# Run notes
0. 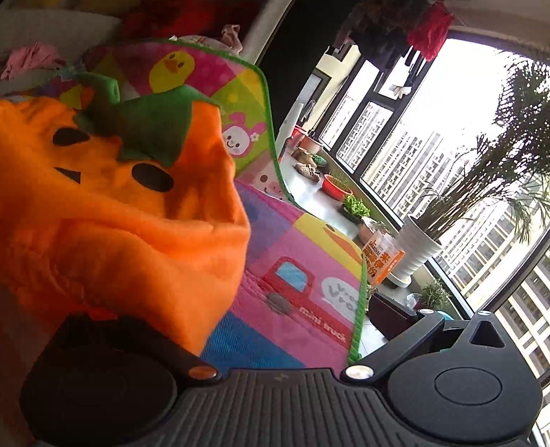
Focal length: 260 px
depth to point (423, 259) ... 57.6 inches.
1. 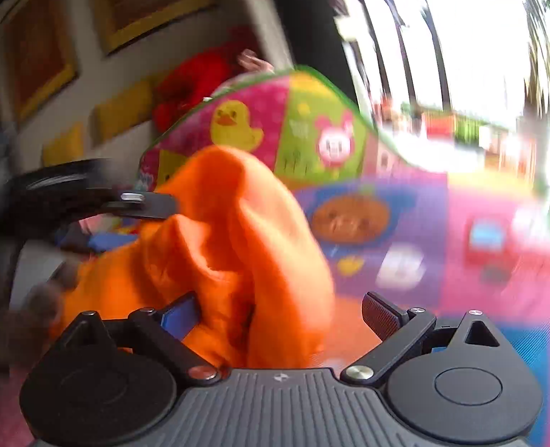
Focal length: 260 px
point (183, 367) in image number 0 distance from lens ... 2.3 inches.
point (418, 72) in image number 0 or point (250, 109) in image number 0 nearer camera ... Point (250, 109) in image number 0.
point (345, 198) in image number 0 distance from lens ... 93.3 inches.
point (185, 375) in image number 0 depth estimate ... 2.2 inches.
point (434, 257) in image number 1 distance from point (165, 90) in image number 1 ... 49.3 inches.
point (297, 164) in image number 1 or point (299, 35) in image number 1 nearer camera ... Point (297, 164) in image number 1.
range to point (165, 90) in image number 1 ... 41.4 inches.
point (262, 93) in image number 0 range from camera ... 23.4 inches.
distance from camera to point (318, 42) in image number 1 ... 35.8 inches.
